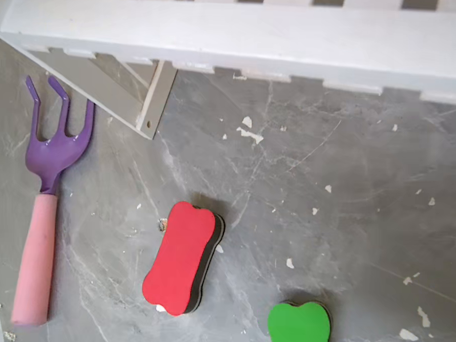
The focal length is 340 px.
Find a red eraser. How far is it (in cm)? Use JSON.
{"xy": [196, 228], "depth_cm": 24.4}
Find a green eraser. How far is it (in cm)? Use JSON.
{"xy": [297, 323], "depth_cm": 20.9}
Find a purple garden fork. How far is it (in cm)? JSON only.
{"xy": [50, 156], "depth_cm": 32.2}
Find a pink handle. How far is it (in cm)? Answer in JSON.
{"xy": [30, 308], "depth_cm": 27.3}
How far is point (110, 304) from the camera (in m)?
0.274
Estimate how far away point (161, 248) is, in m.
0.249
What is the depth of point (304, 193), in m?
0.247
